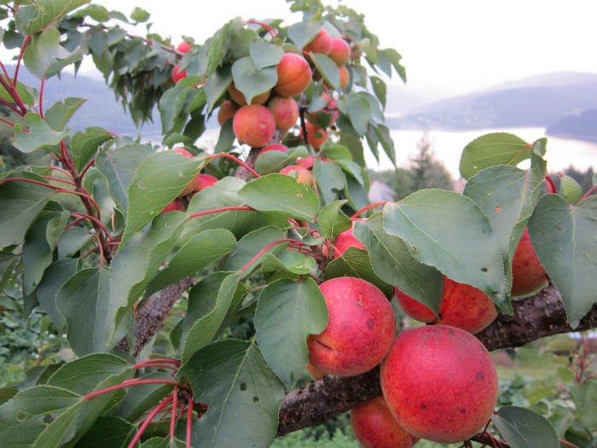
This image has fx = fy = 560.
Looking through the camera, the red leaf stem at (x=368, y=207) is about 0.264 metres away.
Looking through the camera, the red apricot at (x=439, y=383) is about 0.244 metres away.
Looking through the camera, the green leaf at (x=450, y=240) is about 0.231 metres away.
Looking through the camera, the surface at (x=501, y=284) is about 0.219 metres away.
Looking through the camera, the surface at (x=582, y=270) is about 0.233 metres away.
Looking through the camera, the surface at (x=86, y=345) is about 0.309 metres away.
